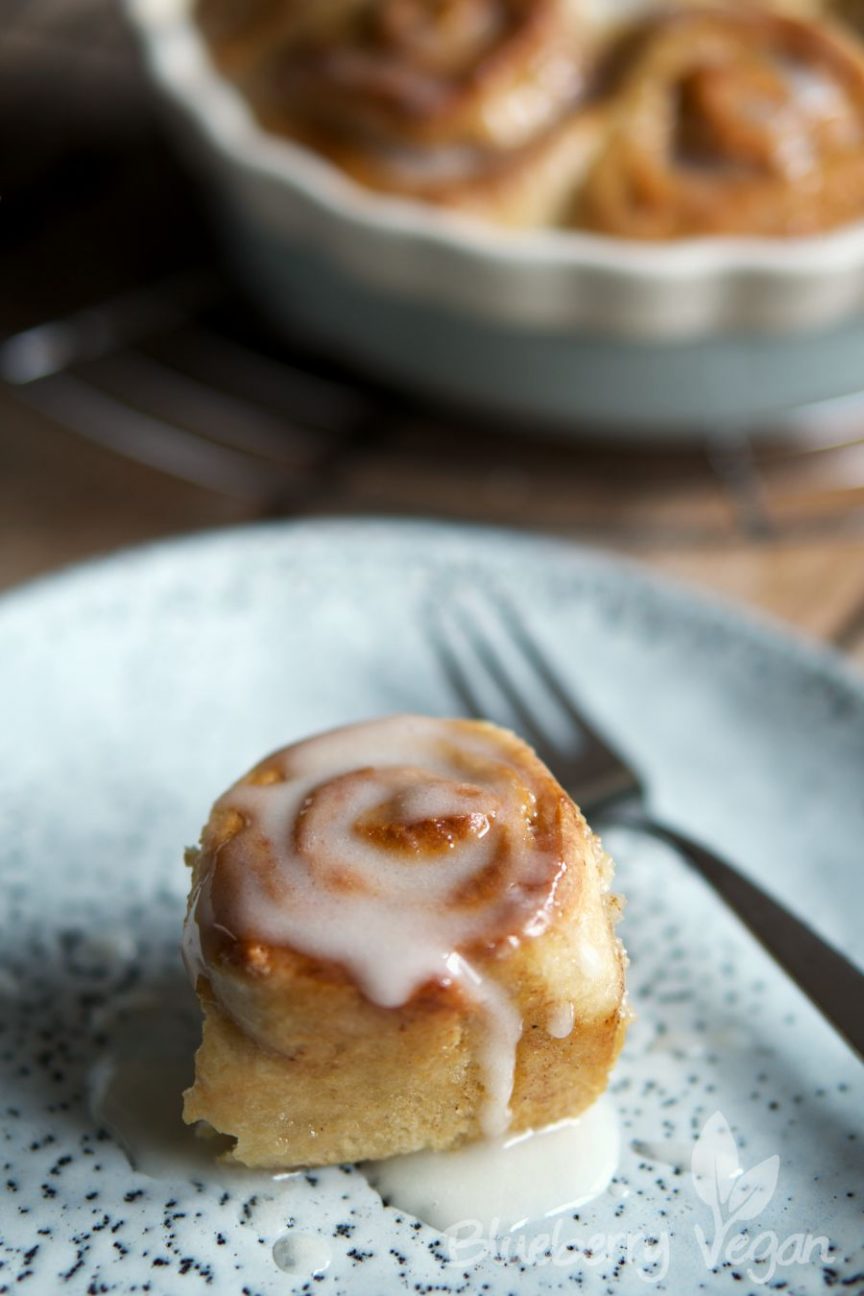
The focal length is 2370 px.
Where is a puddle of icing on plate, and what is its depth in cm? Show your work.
Location: (505, 1174)
Edges: (384, 1200), (617, 1151)
Size in the image = sqrt((617 - 384)^2 + (1200 - 1151)^2) = 238 px
Real size ≈ 3.4 cm
Distance from the camera = focal length * real size / size in the image = 2370 * 3.4 / 238 = 33.9 cm
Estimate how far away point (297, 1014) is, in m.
0.33
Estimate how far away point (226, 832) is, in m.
0.34
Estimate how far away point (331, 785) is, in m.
0.35
